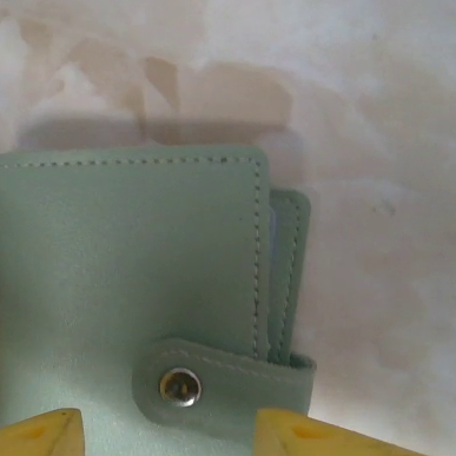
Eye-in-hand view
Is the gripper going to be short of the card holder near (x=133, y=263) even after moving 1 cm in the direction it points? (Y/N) Y.
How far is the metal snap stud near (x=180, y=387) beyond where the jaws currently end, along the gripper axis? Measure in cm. 1.6 cm.
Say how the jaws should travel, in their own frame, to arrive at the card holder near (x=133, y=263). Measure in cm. 0.8 cm to the left, 2.3 cm up, 3.0 cm forward.
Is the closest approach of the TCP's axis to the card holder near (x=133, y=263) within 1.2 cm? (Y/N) N.
